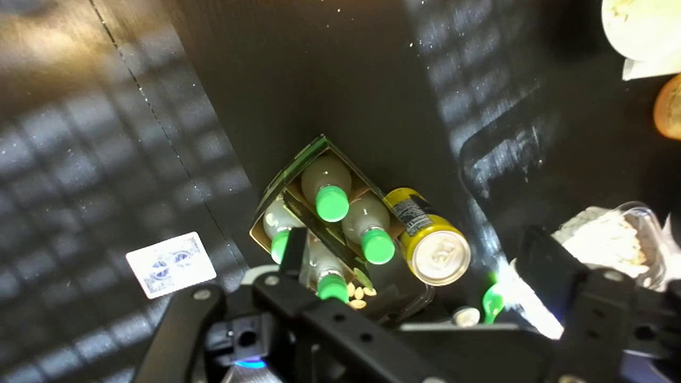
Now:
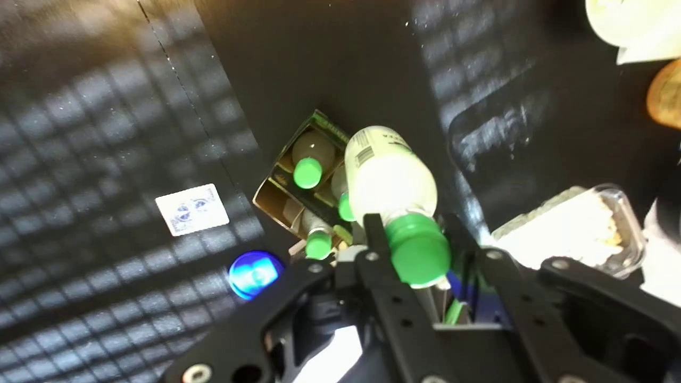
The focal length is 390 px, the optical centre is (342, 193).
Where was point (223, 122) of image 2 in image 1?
[208, 158]
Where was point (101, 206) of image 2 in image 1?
[55, 269]
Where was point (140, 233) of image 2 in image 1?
[106, 299]
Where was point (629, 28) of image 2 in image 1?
[637, 43]
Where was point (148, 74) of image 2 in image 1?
[115, 107]
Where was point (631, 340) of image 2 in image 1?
on the gripper
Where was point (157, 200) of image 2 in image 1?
[128, 256]
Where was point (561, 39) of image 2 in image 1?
[568, 56]
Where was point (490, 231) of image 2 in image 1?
[509, 260]
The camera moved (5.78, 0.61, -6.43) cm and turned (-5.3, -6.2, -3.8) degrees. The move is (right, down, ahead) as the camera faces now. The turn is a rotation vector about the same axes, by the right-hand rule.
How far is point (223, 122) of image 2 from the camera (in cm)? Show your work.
In image 1: (208, 158)
Lens distortion: small
Corrected for the turn = (208, 158) rotated by (5.3, 6.2, 3.8) degrees = (256, 116)
Shift in x = 256 - 223 = 33 px
Pixels from centre = 256 - 342 = -86 px
Depth = (focal length * move right - pixels from centre * move ahead) / shift = (390 * 5.78 - (-86) * (-6.43)) / 33 = (2254.2 - 552.98) / 33 = 1701.22 / 33 = 51.6 cm
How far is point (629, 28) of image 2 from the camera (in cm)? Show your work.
In image 1: (637, 43)
Lens distortion: small
Corrected for the turn = (637, 43) rotated by (5.3, 6.2, 3.8) degrees = (737, 7)
Shift in x = 737 - 629 = 108 px
Pixels from centre = 737 - 342 = 395 px
Depth = (focal length * move right - pixels from centre * move ahead) / shift = (390 * 5.78 - 395 * (-6.43)) / 108 = (2254.2 - (-2539.85)) / 108 = 4794.05 / 108 = 44.4 cm
